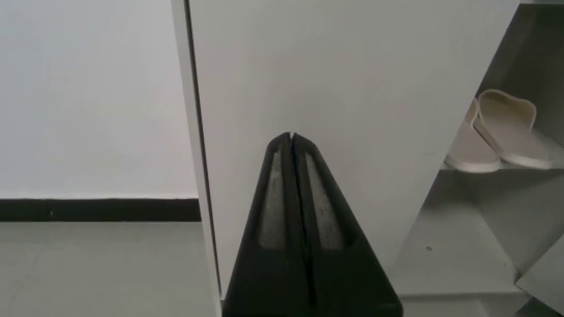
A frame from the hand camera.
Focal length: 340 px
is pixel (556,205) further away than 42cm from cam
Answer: yes
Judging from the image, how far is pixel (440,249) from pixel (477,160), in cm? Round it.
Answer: ~25cm
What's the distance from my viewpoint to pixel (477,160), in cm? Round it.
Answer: ~45cm
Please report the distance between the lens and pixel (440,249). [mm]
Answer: ~639mm
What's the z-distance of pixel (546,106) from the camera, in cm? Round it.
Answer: ~55cm
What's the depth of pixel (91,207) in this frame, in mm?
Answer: ~753mm
